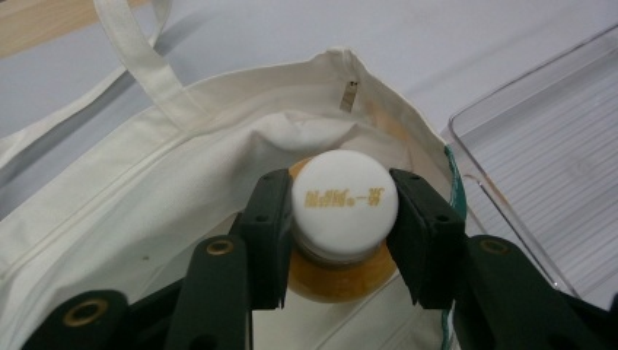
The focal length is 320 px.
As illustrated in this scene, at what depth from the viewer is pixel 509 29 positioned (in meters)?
0.310

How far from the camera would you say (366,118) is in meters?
0.205

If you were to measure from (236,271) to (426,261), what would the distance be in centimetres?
4.5

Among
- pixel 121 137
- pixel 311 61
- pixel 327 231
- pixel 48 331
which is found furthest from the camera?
pixel 121 137

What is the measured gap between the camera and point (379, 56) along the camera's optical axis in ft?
0.976

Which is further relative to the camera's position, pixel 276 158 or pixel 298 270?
pixel 276 158

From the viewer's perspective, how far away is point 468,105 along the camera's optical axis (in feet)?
0.931

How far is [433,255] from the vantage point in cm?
7.5

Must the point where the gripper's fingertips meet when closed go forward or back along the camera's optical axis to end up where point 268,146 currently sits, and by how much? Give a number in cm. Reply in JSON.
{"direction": "forward", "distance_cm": 6.8}

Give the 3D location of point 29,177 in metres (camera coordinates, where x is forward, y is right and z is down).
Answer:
(0.257, -0.229, 0.002)

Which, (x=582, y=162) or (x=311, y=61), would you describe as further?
(x=582, y=162)

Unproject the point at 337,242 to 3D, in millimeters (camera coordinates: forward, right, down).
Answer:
(88, 8, 19)

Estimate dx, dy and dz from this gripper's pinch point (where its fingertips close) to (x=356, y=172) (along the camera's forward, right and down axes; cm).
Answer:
(-2.1, 0.4, -0.8)

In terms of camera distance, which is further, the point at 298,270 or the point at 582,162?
the point at 582,162

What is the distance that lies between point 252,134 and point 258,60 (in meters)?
0.145

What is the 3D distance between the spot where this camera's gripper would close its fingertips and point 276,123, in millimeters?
84

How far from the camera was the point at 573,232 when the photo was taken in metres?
0.252

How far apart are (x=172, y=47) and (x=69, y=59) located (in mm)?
95

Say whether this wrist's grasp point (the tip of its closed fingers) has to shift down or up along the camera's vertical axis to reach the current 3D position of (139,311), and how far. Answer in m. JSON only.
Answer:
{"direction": "down", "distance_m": 0.019}

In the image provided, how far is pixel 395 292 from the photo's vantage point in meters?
0.196

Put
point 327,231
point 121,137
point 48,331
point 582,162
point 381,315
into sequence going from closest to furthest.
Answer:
point 48,331, point 327,231, point 381,315, point 121,137, point 582,162

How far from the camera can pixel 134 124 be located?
0.717 ft

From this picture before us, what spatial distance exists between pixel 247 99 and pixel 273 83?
0.029m

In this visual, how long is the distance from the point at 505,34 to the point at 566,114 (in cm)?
9.6

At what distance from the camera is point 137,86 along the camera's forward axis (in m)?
0.284

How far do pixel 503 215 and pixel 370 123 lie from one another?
0.144 meters

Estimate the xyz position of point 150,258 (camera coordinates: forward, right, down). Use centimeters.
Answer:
(17.2, -8.7, 4.6)
